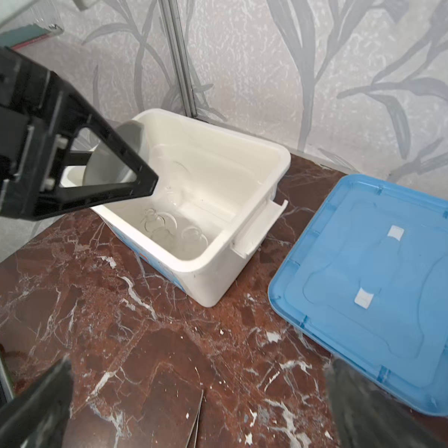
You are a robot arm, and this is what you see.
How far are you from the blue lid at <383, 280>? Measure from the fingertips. 42.1 centimeters
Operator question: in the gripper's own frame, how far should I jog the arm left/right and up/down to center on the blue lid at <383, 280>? right 29.7 centimeters; down 16.2 centimeters
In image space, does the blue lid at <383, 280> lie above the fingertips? yes
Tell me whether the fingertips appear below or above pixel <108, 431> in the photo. above
